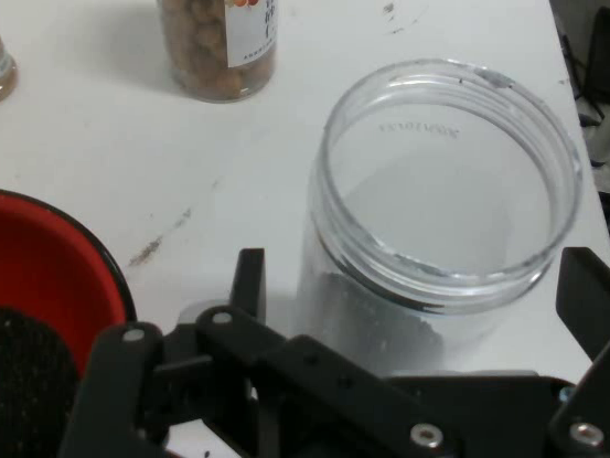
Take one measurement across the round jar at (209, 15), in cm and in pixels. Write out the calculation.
True span ≈ 5.9 cm
Opposite edges: (161, 15), (277, 15)
Span in the image = 277 − 161 = 116 px
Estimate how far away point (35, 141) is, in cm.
36.0
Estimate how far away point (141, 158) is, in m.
0.359
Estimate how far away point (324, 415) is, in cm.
10.4
